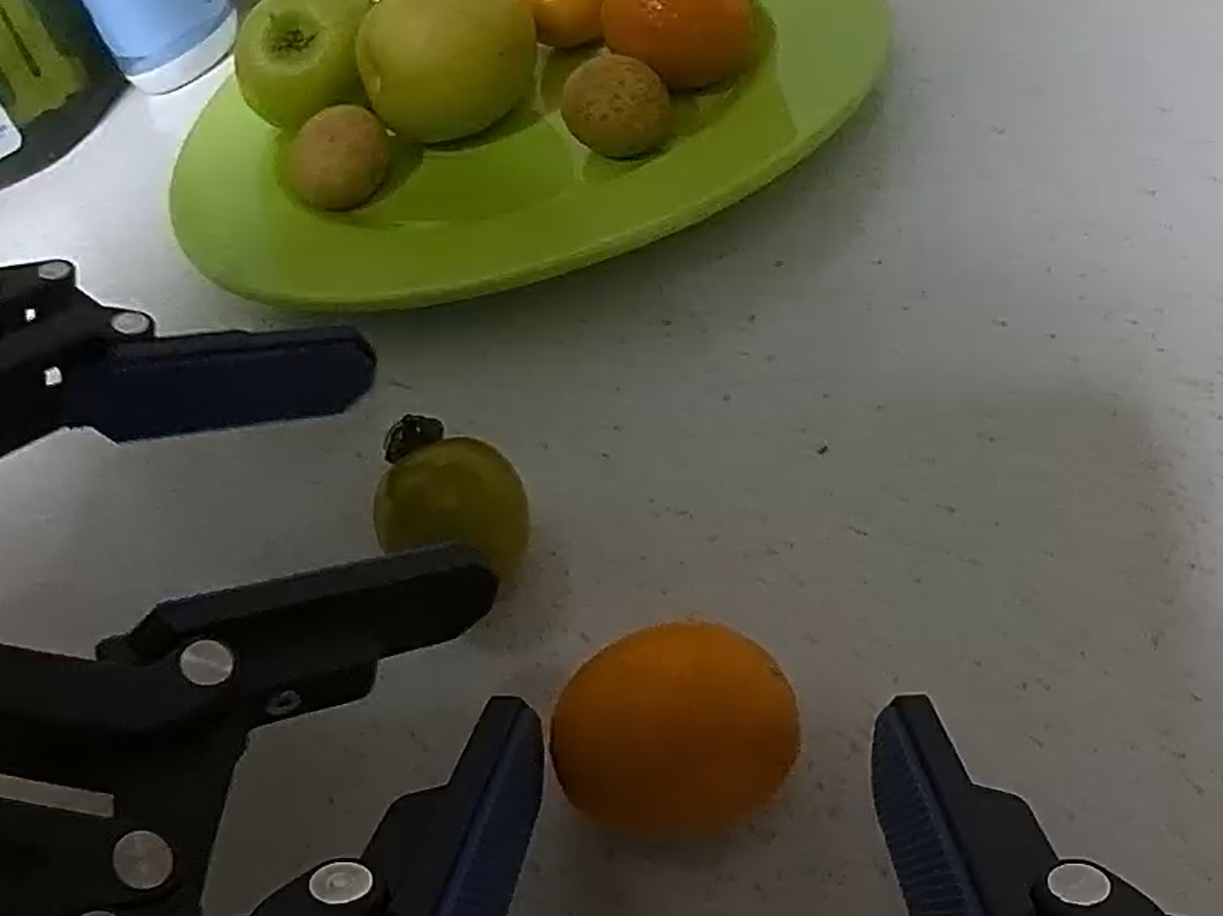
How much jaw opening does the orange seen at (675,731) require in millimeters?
Around 34 millimetres.
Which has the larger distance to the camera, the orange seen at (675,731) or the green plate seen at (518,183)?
The green plate.
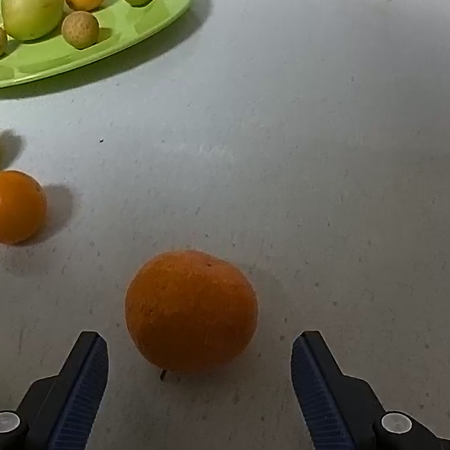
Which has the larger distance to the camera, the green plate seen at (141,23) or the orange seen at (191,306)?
The green plate.
